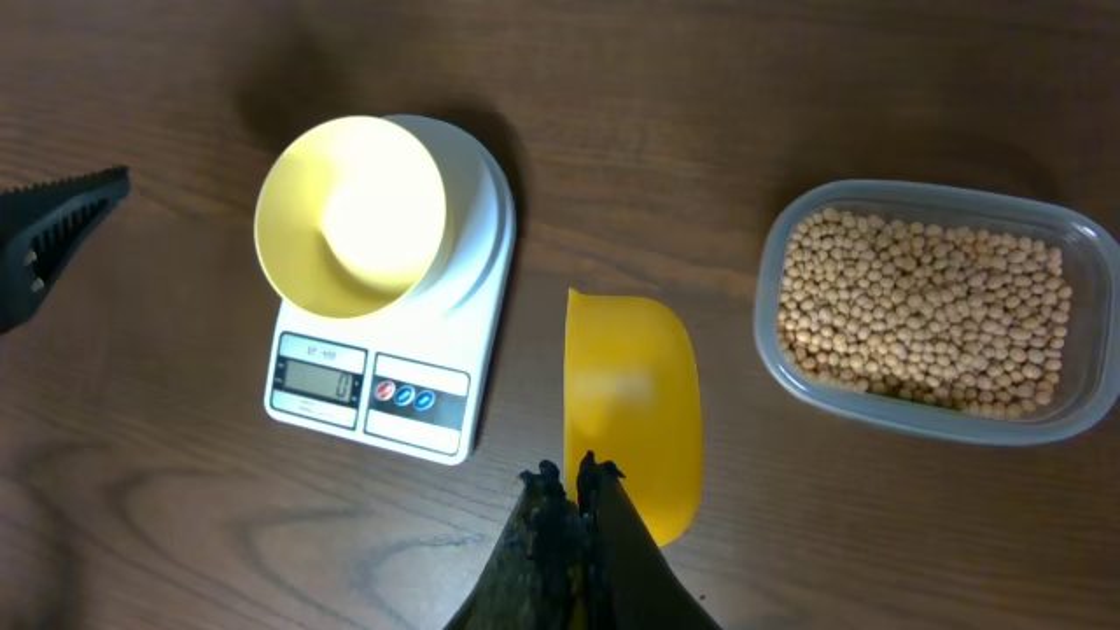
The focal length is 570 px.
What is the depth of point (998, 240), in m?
0.286
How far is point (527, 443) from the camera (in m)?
0.373
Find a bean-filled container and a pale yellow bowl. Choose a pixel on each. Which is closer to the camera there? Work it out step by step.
Bean-filled container: at (907, 202), depth ≈ 28.5 cm
Pale yellow bowl: at (352, 203), depth ≈ 36.7 cm
Compare the depths: 28.5 < 36.7
Closer: bean-filled container
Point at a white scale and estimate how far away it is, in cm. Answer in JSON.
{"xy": [375, 375], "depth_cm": 37.6}
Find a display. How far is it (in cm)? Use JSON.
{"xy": [312, 378], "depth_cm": 38.6}
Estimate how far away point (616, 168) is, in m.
0.383
